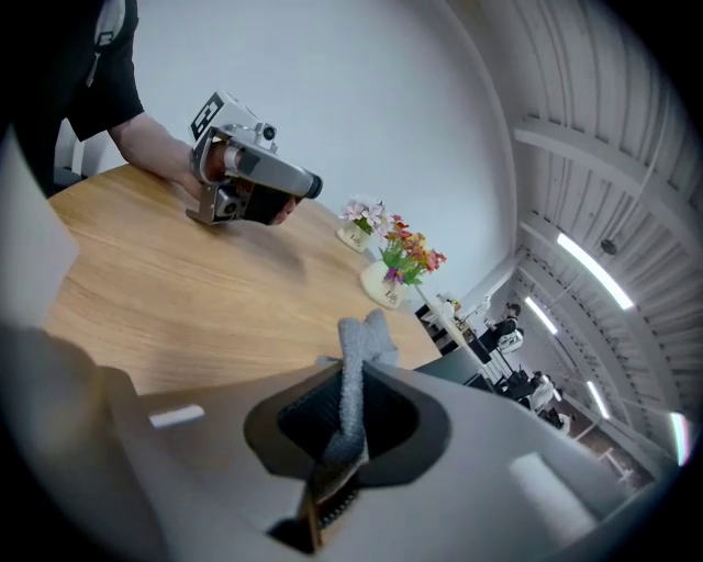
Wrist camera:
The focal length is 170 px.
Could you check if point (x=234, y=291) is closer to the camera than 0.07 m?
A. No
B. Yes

A. No

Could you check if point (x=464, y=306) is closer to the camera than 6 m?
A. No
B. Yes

B. Yes

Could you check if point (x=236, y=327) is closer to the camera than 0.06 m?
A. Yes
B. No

B. No

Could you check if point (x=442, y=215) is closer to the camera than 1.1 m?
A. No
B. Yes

A. No

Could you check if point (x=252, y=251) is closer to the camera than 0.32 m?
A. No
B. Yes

B. Yes

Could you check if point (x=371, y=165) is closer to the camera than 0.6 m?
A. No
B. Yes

A. No

